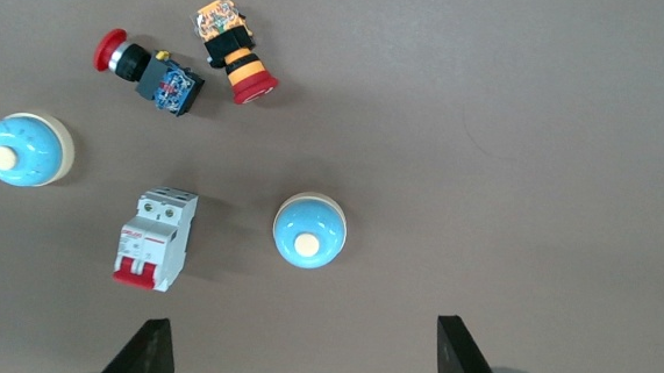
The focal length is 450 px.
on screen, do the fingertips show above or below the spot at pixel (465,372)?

above

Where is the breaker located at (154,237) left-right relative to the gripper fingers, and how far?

left by 0.123 metres

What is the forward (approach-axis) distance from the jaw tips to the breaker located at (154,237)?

0.175 metres

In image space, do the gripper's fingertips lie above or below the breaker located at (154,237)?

below

